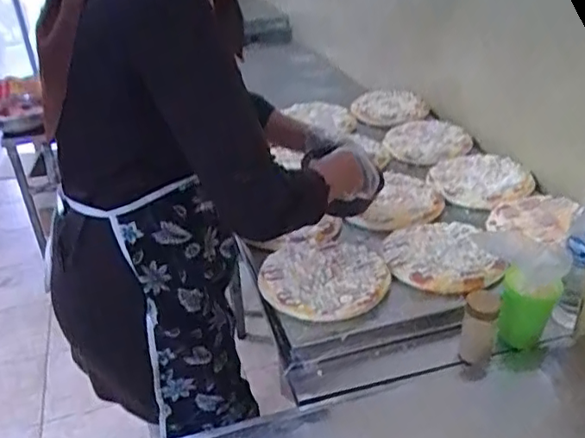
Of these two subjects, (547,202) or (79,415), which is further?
(79,415)

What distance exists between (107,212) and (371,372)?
0.439m

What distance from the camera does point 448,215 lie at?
1.191 meters

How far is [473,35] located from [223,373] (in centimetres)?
105.3

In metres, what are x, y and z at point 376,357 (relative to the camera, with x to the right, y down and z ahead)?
(0.124, 0.203, 0.881)

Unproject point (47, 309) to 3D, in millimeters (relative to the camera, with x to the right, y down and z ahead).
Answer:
(-943, 347, 2312)

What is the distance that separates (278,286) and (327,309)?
0.284 ft

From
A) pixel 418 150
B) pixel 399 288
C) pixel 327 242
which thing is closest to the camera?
pixel 399 288

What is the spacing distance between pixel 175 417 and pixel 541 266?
0.584m

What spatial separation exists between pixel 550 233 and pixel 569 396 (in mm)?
310

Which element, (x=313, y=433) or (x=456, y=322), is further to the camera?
(x=456, y=322)

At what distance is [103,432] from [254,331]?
22.86 inches

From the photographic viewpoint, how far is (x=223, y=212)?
2.915 ft

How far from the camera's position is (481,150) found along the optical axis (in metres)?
1.422

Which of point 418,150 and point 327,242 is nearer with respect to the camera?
point 327,242

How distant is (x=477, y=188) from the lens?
121.6 cm

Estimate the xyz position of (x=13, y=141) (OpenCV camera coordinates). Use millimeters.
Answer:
(-1174, -325, 2522)

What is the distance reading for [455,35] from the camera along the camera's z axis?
1569mm

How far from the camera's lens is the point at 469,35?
150.6cm

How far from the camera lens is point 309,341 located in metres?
0.861

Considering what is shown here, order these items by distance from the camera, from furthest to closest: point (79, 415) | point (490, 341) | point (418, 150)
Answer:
point (79, 415)
point (418, 150)
point (490, 341)

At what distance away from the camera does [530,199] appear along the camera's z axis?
1.170m

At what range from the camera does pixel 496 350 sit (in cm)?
84.9
